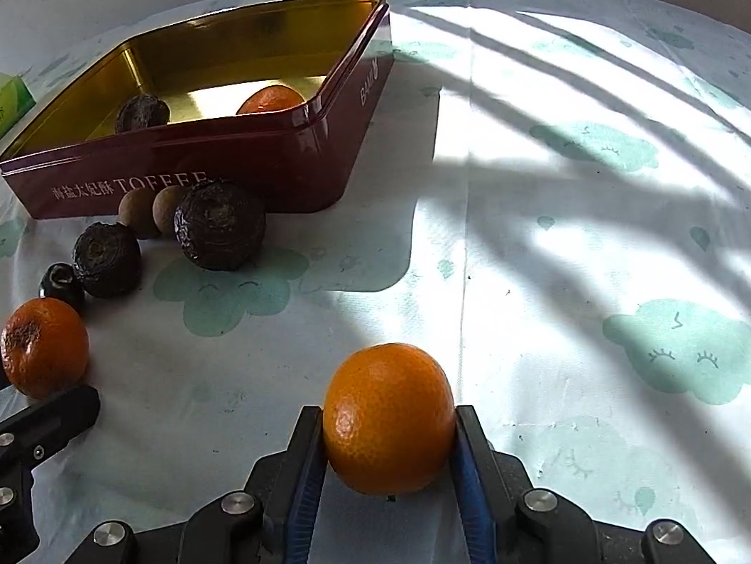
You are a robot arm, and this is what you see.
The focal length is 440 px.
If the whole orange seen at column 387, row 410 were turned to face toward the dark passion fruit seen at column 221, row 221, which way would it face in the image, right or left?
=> Left.
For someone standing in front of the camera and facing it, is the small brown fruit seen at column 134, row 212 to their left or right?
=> Right.
